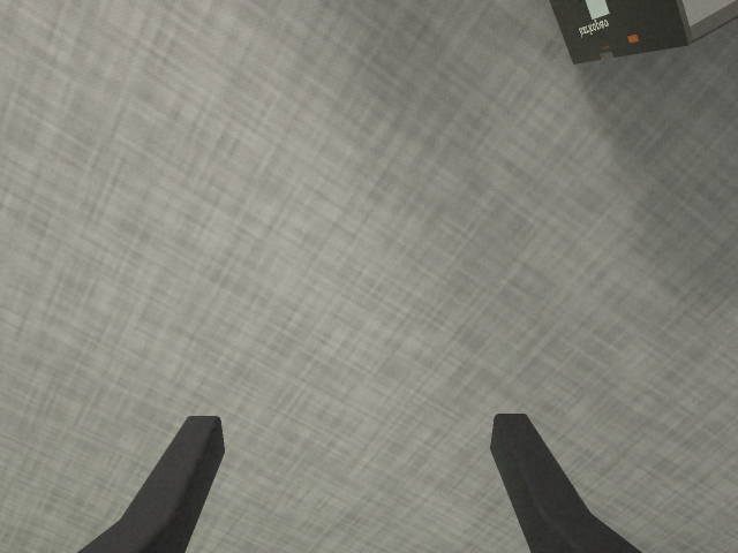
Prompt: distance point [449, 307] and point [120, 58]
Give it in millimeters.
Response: Approximately 179 millimetres.

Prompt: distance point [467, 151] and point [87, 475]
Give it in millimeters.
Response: Approximately 285 millimetres.

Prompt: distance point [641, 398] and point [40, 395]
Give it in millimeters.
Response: Approximately 328 millimetres.

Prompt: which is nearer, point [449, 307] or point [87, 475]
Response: Point [449, 307], I think.

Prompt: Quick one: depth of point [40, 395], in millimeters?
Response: Approximately 244 millimetres.

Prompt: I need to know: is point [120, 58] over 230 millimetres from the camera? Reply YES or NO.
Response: NO

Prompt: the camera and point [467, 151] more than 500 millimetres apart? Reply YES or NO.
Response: NO

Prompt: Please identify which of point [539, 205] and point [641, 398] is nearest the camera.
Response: Point [539, 205] is closest.

